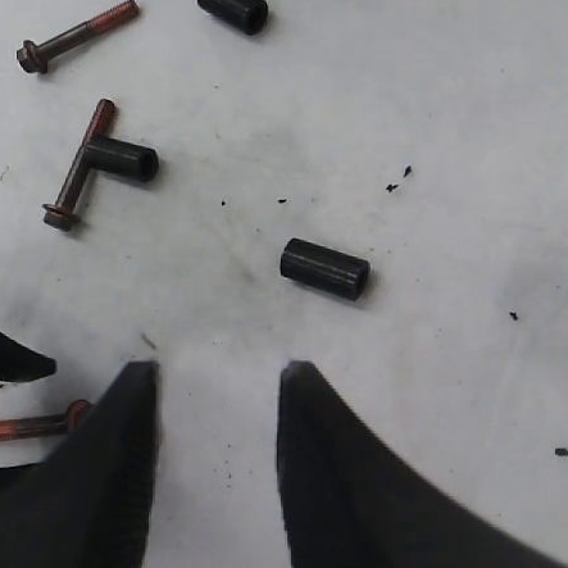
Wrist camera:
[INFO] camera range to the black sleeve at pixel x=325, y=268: 26.0 cm.
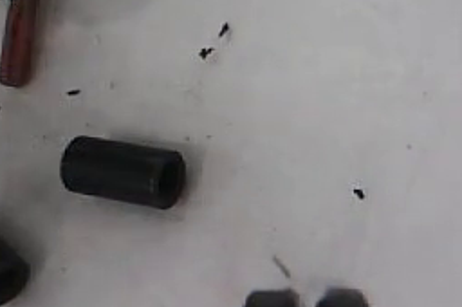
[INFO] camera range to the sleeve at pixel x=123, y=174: 26.5 cm.
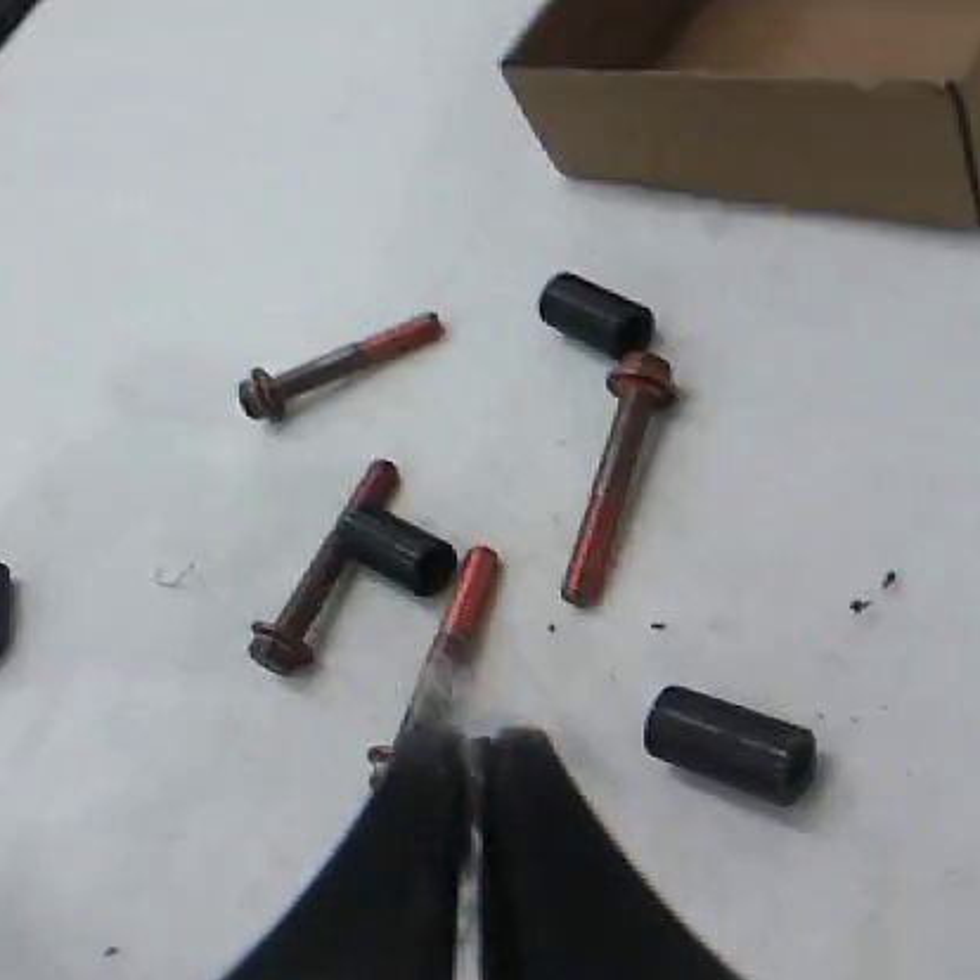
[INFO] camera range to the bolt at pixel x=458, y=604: 32.3 cm.
